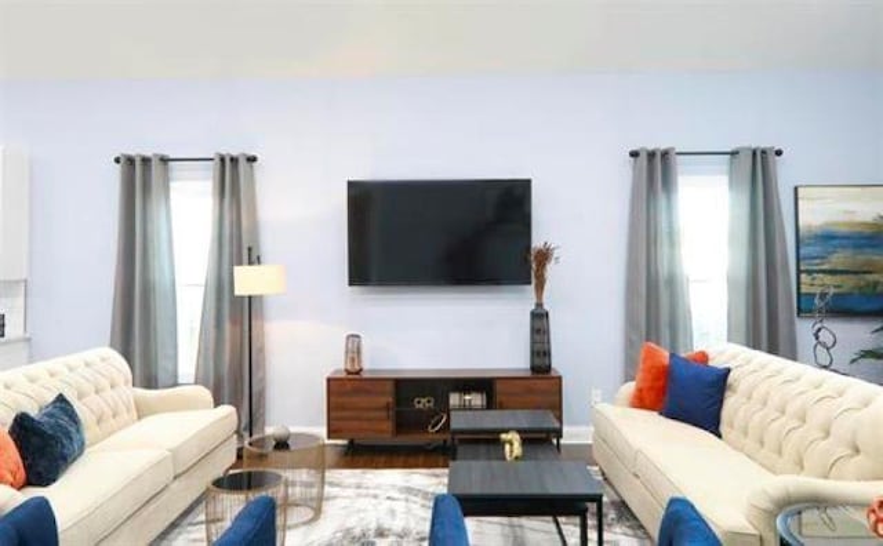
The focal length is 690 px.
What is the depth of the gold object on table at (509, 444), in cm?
355.5
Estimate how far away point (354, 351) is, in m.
5.430
